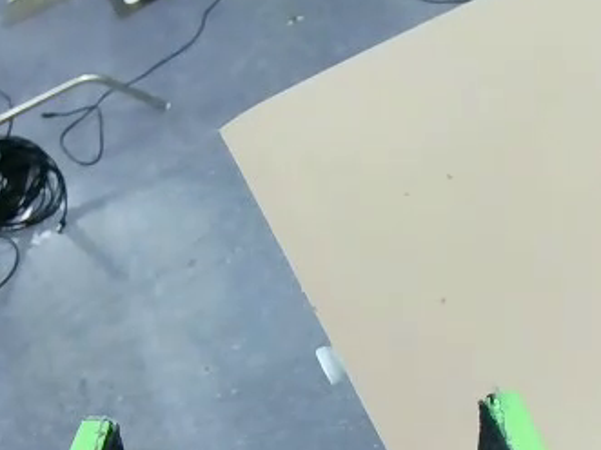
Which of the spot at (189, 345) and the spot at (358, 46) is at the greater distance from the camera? the spot at (358, 46)
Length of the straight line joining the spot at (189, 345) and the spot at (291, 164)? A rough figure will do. 1.0m
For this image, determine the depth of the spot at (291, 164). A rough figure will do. 0.5m
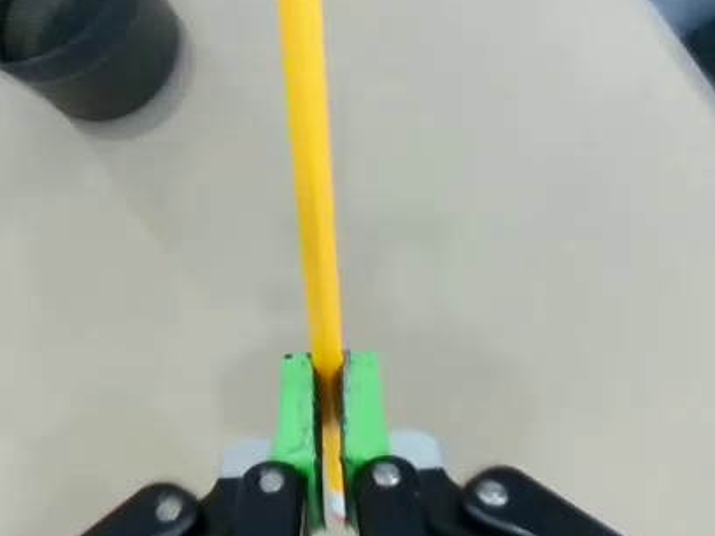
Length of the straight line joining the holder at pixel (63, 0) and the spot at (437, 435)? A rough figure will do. 0.3m
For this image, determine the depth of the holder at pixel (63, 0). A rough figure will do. 0.3m
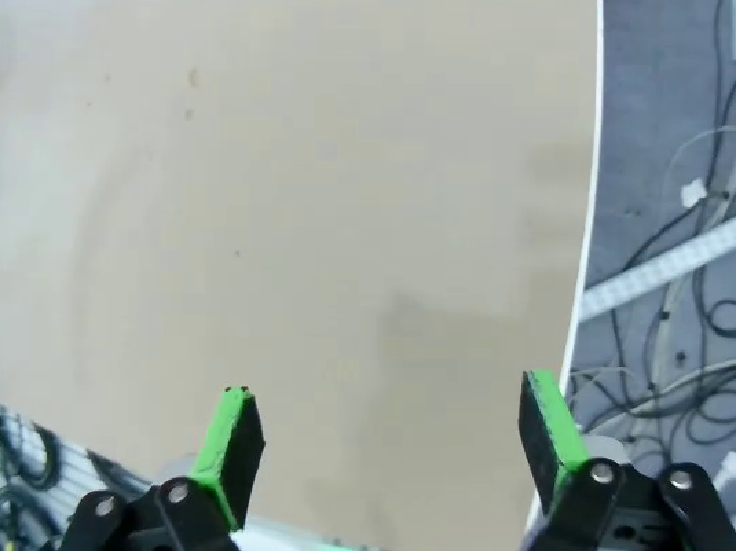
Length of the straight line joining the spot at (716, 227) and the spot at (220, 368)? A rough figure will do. 1.1m
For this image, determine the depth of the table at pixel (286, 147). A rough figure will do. 0.3m
